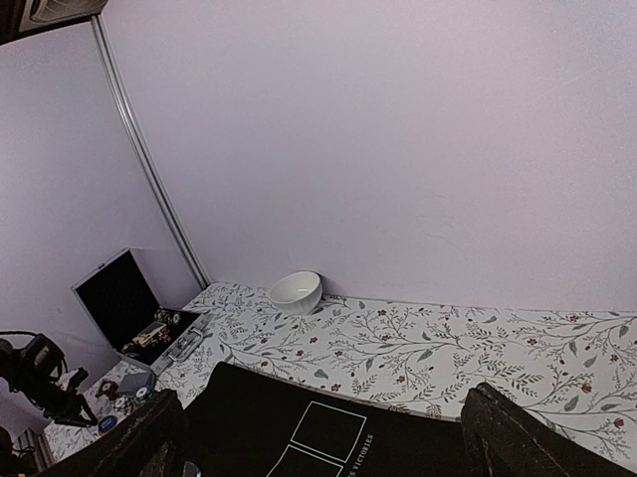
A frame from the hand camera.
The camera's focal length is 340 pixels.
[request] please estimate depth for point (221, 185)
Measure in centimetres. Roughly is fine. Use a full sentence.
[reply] The range from the camera to point (221, 185) is 79cm.
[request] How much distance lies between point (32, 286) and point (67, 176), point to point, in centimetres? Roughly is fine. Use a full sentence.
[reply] From point (32, 286) to point (67, 176) it is 30cm.
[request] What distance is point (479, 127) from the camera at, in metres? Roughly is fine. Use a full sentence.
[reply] In this image, the depth of point (479, 127) is roughly 0.43m.
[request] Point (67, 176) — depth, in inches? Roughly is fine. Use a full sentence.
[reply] The estimated depth of point (67, 176) from the camera is 28in.
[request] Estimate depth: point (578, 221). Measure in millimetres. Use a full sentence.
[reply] From the lens, point (578, 221) is about 398mm away.
